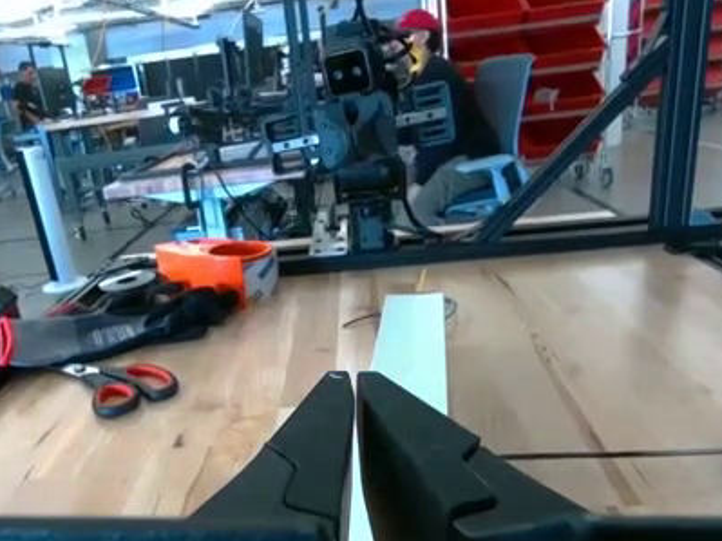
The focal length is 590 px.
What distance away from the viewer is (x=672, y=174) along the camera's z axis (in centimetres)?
73.7

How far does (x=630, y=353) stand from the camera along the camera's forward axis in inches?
20.02

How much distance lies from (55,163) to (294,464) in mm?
4188

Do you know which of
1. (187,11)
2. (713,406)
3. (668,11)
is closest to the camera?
(713,406)

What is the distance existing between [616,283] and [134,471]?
1.724ft

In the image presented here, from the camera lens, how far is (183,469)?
397mm

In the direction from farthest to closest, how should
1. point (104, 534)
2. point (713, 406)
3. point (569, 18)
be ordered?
point (569, 18) > point (713, 406) > point (104, 534)

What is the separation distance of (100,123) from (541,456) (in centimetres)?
398.1

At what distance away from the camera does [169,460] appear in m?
0.41

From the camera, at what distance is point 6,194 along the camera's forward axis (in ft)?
15.03

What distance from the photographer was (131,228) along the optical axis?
4.18m

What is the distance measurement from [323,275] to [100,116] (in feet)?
11.91

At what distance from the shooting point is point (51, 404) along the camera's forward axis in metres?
0.50

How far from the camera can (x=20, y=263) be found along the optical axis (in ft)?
12.52

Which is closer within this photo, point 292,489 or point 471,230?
point 292,489

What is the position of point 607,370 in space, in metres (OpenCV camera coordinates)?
(0.196, 0.081, 0.488)

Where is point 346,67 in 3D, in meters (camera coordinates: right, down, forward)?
(-0.016, -0.197, 0.582)

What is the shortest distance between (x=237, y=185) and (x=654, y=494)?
211.3 cm

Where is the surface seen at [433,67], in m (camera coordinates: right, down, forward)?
(0.073, -0.210, 0.627)

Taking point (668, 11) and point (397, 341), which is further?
point (668, 11)

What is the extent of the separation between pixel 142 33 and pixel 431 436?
457.6 cm

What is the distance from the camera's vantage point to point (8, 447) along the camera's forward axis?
1.432 feet
